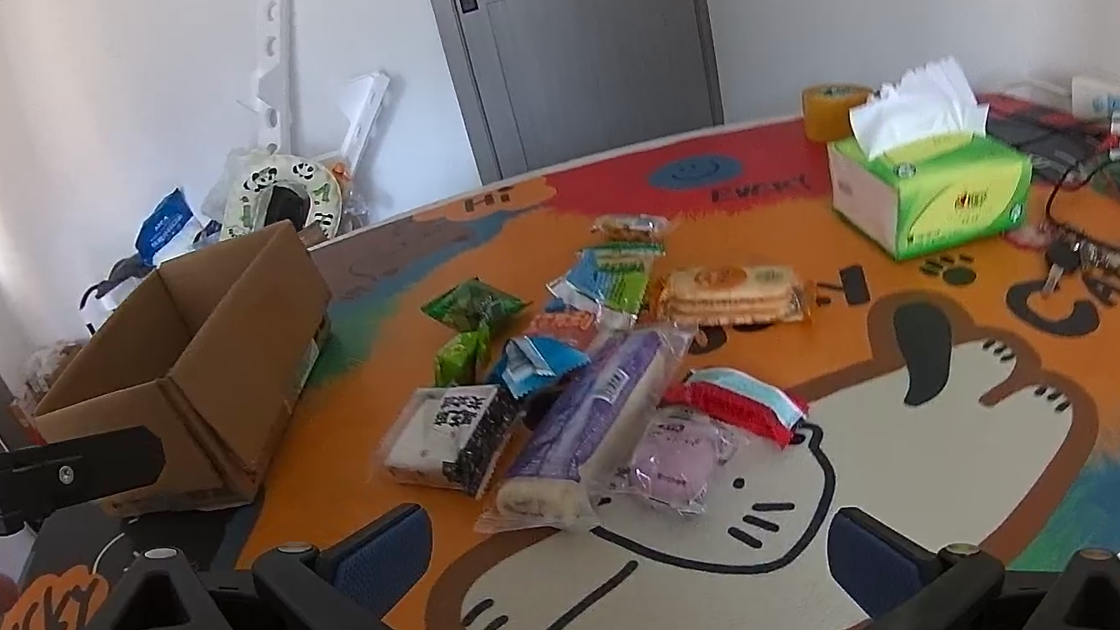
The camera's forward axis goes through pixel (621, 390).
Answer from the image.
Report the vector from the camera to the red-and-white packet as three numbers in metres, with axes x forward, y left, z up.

(0.288, -0.053, -0.020)

